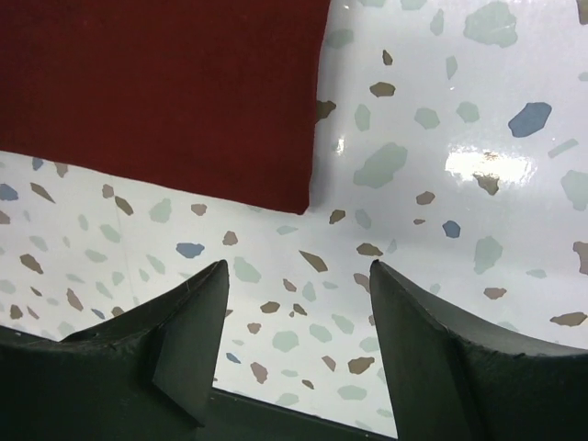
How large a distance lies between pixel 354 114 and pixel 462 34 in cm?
5.1

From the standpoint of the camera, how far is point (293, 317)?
22.5cm

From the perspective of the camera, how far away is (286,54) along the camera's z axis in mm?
153

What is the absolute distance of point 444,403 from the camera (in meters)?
0.072

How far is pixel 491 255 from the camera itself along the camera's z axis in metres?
0.175

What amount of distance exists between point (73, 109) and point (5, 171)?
8.4 cm

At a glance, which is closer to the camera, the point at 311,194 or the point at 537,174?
the point at 537,174

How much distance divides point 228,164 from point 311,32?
0.242 ft

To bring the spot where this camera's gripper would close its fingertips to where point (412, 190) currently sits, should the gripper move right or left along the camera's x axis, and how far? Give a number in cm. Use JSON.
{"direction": "right", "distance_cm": 5.4}

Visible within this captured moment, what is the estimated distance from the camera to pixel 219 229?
0.686ft

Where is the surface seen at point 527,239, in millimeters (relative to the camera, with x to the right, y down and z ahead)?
(106, 6, 167)

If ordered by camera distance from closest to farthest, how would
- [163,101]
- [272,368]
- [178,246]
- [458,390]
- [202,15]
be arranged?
[458,390], [202,15], [163,101], [178,246], [272,368]

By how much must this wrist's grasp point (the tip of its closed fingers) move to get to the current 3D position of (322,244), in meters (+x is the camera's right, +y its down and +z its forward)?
(0.013, -0.008, 0.047)

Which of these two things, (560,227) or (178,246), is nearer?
(560,227)

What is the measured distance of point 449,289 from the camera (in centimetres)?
18.9

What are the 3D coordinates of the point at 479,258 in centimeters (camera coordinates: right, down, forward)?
(8.8, 1.6, 17.7)

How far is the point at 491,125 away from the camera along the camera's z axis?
149 millimetres

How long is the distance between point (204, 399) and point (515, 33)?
169 millimetres

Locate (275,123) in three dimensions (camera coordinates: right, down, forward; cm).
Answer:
(-1.2, -4.8, 16.8)

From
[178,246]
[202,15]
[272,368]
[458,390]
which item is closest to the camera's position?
[458,390]

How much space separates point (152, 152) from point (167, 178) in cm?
1.6

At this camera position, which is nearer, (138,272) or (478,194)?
(478,194)

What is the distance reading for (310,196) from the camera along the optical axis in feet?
0.607

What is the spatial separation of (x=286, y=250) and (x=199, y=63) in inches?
4.08

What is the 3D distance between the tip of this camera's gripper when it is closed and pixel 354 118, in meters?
0.072

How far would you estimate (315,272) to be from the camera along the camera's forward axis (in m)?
0.206

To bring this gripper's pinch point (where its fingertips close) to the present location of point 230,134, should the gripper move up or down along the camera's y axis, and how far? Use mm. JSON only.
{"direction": "up", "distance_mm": 63}
